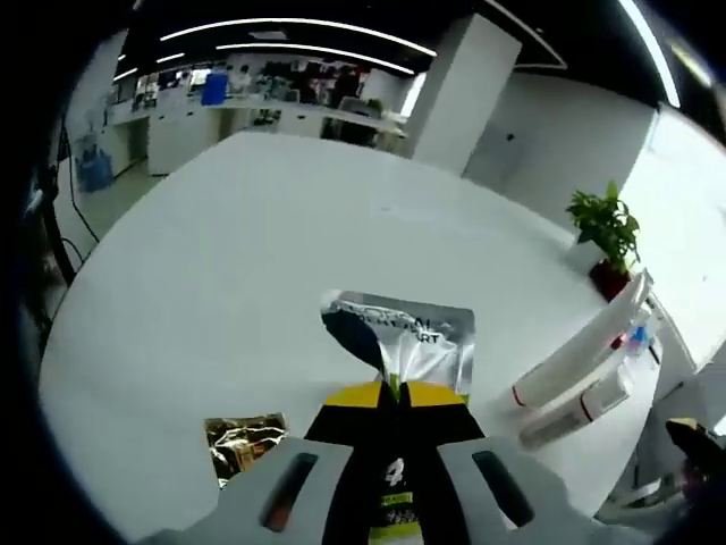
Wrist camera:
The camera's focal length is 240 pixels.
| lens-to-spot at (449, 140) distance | 2301 millimetres. |
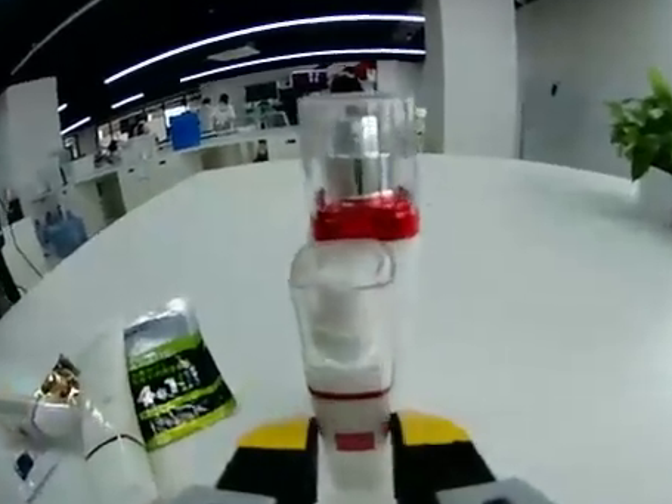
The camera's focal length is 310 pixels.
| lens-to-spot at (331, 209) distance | 101 millimetres. |
